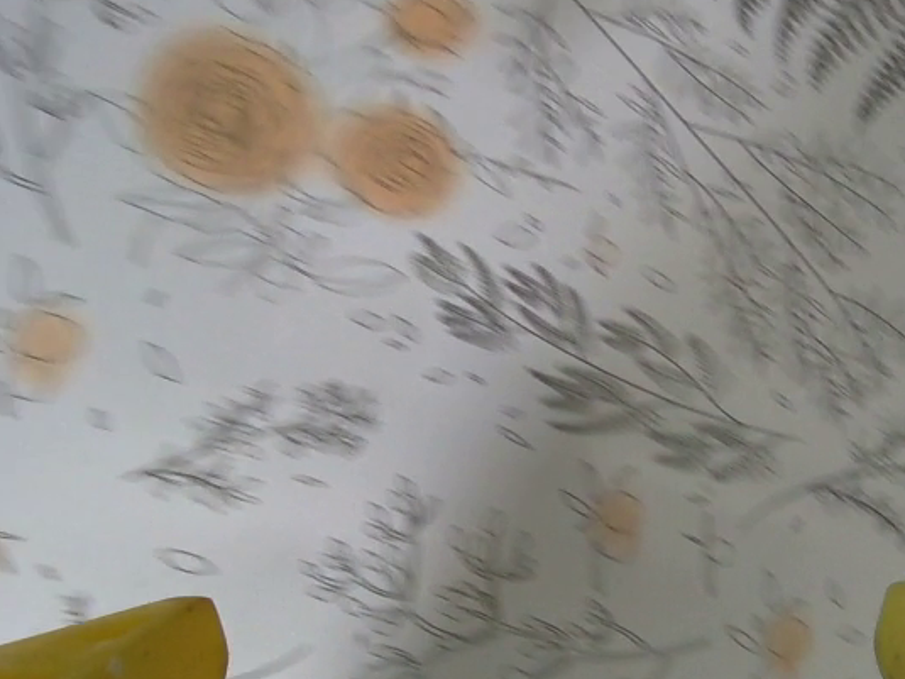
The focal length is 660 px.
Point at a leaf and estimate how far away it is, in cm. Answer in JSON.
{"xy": [161, 363], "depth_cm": 15.1}
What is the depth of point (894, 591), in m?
0.09
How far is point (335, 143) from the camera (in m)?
0.16
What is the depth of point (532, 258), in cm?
17.0
